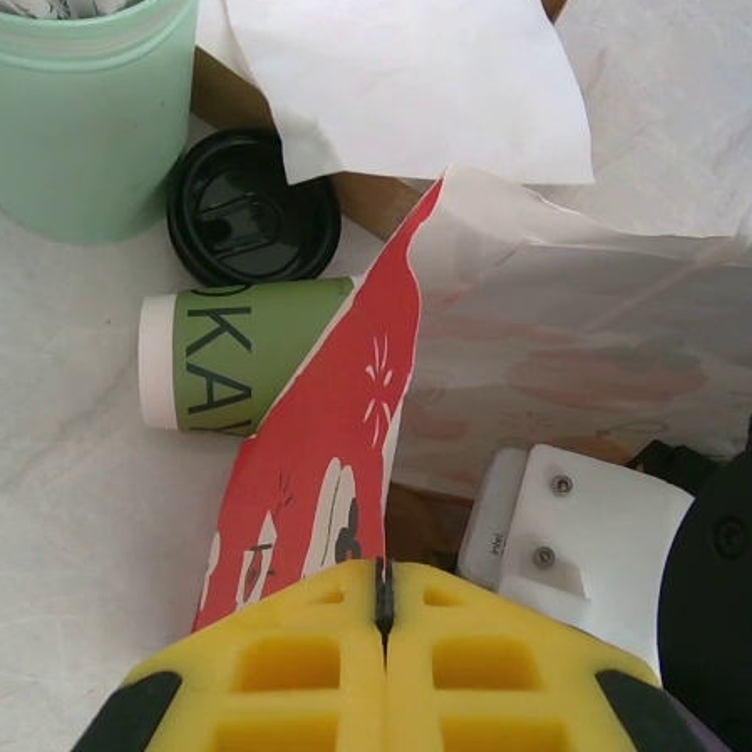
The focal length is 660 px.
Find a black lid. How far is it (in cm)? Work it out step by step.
Pixel: (245, 225)
Endpoints: (169, 211), (336, 200)
Size in the image = sqrt((336 - 169)^2 + (211 - 200)^2) = 167 px
Physical size ≈ 8.8 cm
Distance = focal length * physical size / size in the image = 660 * 8.8 / 167 = 34.8 cm
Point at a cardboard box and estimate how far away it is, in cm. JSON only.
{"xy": [226, 99], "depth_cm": 35.2}
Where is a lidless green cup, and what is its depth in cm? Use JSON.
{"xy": [221, 350], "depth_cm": 27.8}
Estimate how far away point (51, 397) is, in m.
0.315
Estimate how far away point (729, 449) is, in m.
0.202
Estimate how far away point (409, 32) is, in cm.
39.3
